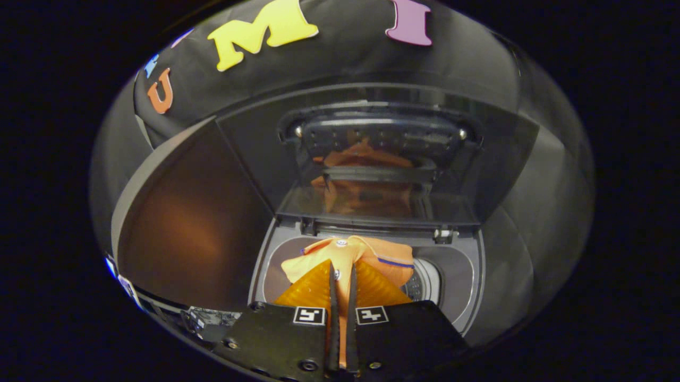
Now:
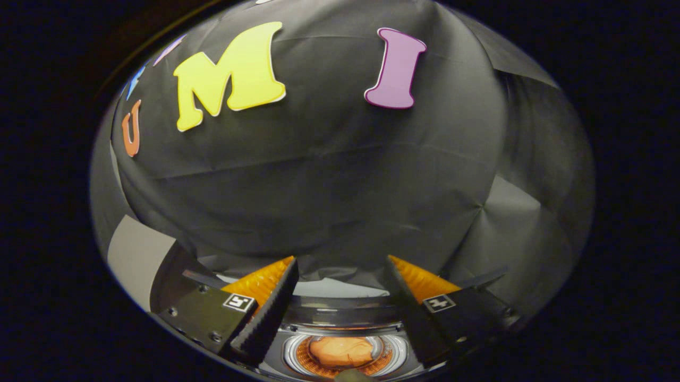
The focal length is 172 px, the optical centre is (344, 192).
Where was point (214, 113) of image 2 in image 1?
[255, 51]
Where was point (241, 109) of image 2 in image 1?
[280, 44]
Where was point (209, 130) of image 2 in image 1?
[249, 64]
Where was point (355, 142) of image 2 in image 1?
[382, 66]
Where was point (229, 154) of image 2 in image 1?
[267, 80]
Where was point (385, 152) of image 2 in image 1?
[410, 75]
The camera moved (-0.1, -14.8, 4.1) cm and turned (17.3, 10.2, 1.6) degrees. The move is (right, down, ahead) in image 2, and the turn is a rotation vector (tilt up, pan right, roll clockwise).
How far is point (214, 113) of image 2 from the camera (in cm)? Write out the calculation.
In image 1: (255, 51)
Lens distortion: too large to triangulate
Estimated depth ≈ 29.0 cm
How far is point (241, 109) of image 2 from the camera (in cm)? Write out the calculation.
In image 1: (280, 44)
Lens distortion: too large to triangulate
Estimated depth ≈ 30.4 cm
